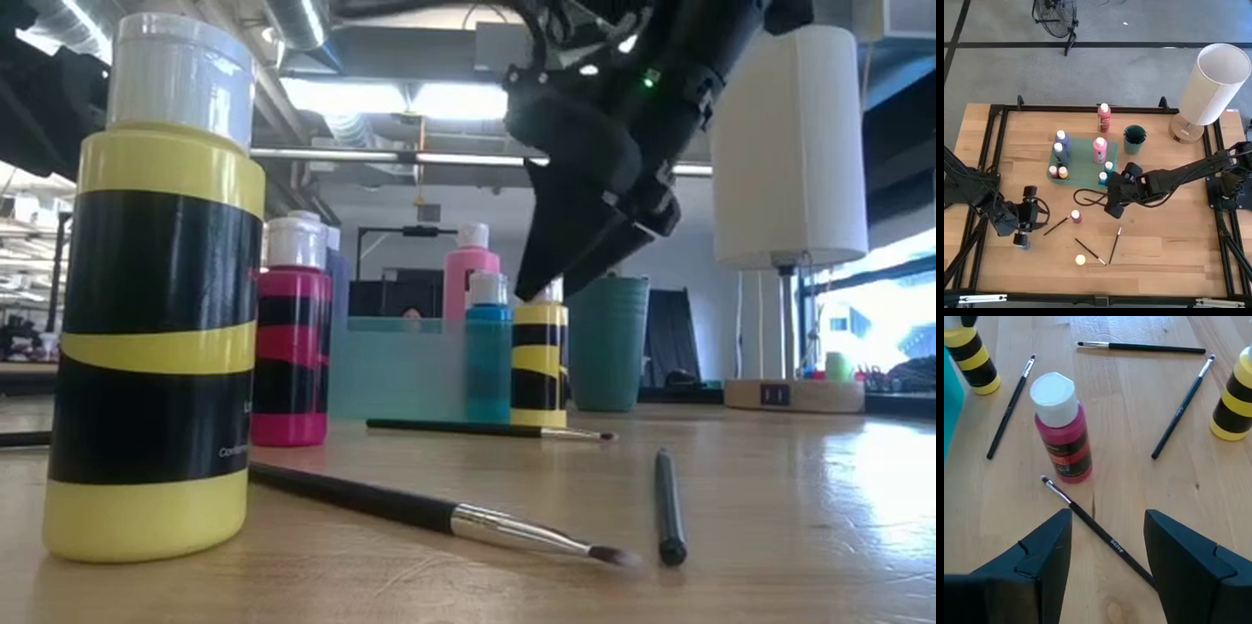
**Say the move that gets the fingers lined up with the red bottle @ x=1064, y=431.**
left 0.021 metres, up 0.019 metres

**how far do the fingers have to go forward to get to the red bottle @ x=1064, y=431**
0.080 metres

